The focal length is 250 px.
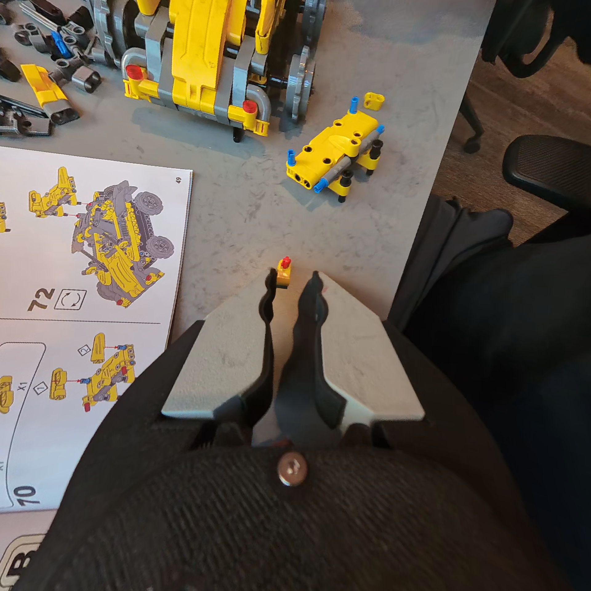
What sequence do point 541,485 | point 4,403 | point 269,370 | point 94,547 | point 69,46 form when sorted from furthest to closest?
point 69,46 → point 541,485 → point 4,403 → point 269,370 → point 94,547

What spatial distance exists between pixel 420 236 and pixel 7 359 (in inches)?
13.65

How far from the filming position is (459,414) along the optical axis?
0.208 ft

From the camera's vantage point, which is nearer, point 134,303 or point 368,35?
point 134,303

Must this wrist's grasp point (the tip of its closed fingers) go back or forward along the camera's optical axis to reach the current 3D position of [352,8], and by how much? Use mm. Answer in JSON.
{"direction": "forward", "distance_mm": 81}

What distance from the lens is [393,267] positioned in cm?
17.2

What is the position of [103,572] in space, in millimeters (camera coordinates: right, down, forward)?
(-29, 43, 38)

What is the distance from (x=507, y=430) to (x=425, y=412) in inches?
5.29

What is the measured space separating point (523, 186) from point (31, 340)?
455 mm

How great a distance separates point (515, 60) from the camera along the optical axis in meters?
0.817

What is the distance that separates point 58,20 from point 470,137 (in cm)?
157.1

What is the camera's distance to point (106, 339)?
0.401 ft

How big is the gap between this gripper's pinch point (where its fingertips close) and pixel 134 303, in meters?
0.090

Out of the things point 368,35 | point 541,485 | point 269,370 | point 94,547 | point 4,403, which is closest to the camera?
point 94,547

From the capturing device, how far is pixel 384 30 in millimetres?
233

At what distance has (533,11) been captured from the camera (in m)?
0.699

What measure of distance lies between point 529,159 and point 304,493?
0.415 m

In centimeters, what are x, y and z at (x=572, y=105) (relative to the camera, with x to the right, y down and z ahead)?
(158.7, -109.1, 142.3)

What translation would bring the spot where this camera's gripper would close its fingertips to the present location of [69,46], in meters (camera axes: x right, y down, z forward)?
(-0.147, -0.147, 0.009)

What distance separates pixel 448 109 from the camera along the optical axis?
0.729 feet

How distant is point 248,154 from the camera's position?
174 mm

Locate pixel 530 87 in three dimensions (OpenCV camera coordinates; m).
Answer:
(1.320, -1.168, 1.395)

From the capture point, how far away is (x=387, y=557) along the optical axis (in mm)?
40

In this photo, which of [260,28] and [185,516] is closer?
[185,516]

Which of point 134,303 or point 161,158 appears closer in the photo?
point 134,303

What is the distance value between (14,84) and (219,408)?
0.241 m

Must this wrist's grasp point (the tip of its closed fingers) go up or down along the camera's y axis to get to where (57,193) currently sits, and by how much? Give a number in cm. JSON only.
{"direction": "up", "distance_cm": 4.3}
